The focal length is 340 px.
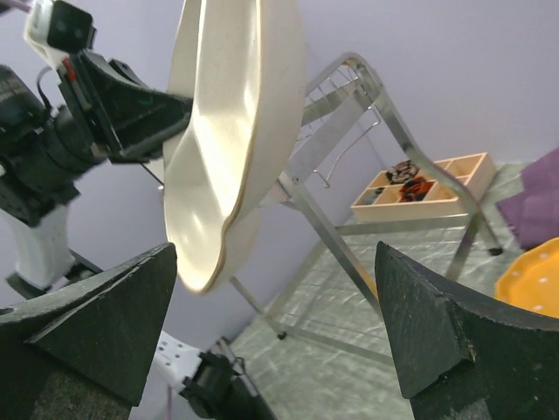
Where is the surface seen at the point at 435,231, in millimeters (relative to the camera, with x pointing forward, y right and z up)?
(716, 312, -48)

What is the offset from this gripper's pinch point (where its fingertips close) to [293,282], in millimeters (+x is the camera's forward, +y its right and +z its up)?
(721, 22, -168)

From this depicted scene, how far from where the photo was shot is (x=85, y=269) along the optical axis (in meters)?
0.580

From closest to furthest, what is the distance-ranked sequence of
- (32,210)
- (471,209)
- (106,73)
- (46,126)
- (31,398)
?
(31,398), (106,73), (46,126), (32,210), (471,209)

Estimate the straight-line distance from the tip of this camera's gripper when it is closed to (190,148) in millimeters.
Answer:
139

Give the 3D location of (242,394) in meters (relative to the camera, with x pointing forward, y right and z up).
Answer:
(0.612, -0.079, -0.333)

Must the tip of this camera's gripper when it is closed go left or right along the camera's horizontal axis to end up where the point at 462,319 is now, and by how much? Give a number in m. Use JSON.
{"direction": "right", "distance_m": 0.043}

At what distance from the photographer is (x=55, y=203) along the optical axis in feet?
1.337

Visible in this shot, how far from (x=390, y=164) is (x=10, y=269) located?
1016 millimetres

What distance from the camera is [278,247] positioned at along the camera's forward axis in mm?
963

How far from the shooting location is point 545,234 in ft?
1.660

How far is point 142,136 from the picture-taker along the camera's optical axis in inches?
11.94

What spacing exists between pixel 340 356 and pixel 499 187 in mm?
469

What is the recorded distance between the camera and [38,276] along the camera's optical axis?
0.501 meters

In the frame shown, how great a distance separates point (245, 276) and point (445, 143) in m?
0.615

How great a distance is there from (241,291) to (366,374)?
29.9cm

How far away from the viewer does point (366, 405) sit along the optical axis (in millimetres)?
504

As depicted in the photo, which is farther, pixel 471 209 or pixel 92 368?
pixel 471 209

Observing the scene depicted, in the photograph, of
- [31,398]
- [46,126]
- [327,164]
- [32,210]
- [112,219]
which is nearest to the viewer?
[31,398]

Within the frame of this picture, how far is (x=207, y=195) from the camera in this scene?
0.253 meters

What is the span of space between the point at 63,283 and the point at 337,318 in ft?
1.655

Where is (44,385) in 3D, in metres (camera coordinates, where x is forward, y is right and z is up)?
(0.070, -0.050, -0.036)

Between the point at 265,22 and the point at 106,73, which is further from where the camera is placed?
the point at 106,73

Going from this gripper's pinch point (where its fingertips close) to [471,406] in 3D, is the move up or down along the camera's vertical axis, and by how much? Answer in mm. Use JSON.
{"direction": "down", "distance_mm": 24}

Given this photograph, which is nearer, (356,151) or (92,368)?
(92,368)

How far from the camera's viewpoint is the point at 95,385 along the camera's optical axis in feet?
0.286

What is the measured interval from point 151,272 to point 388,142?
99.5cm
